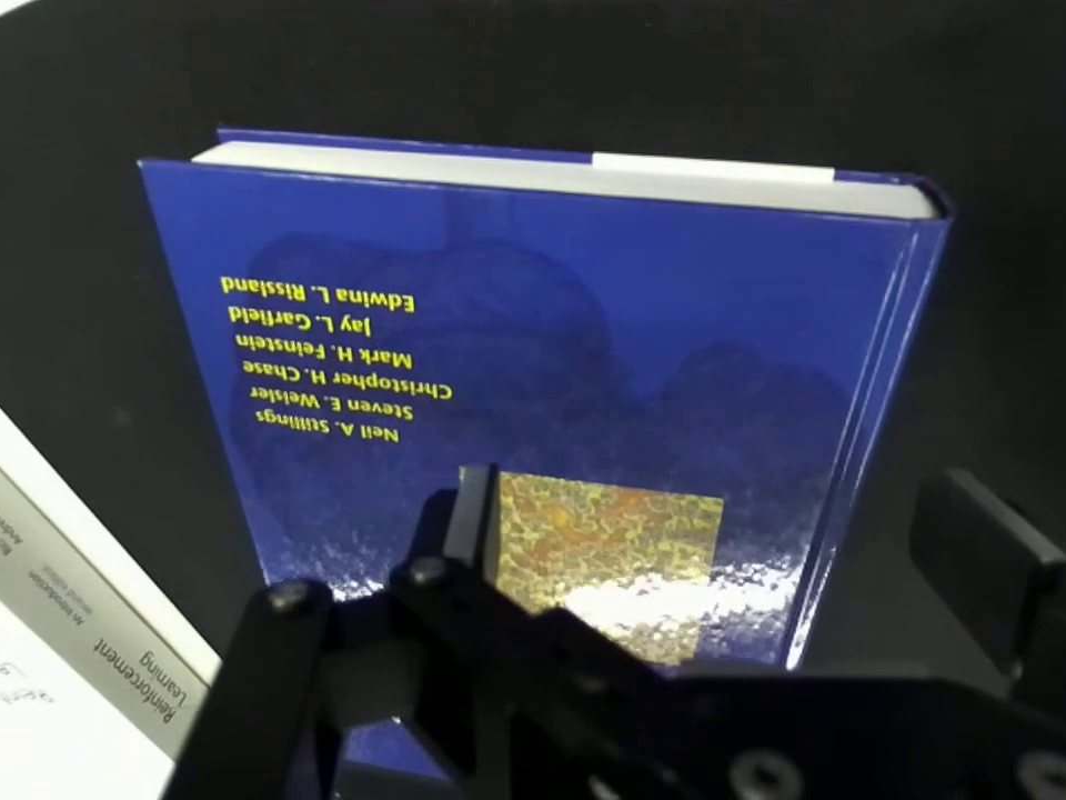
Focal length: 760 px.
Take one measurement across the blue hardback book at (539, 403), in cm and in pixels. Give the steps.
Physical span ~ 18.3 cm
Edges: (204, 381), (878, 427)
Span in the image = sqrt((878 - 204)**2 + (427 - 381)**2) = 676 px
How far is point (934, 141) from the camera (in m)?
0.181
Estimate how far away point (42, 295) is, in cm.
26.0
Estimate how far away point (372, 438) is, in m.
0.220
